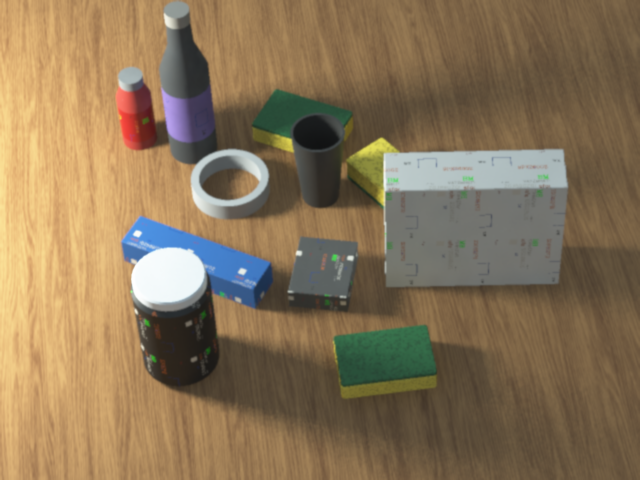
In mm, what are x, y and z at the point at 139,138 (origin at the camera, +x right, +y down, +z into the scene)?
(-227, -128, 2242)

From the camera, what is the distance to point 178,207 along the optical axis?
2.191m

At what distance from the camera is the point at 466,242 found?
2.034m

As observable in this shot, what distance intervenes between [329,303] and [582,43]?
55.8cm

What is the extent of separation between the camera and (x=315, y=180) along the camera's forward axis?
213.7 cm

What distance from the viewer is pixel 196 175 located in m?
2.192

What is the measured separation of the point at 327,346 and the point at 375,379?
0.305ft

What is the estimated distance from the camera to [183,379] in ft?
6.542

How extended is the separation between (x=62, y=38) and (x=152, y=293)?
617 millimetres

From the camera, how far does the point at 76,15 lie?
7.978ft

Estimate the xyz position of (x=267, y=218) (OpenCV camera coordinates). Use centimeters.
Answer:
(-6.4, -2.6, 217.4)

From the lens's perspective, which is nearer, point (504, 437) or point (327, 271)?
point (504, 437)

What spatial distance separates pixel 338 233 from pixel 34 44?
1.763 ft

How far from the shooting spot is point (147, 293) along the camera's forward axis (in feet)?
6.260

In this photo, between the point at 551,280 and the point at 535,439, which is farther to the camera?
the point at 551,280

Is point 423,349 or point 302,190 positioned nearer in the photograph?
point 423,349

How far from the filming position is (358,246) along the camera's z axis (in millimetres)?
2139
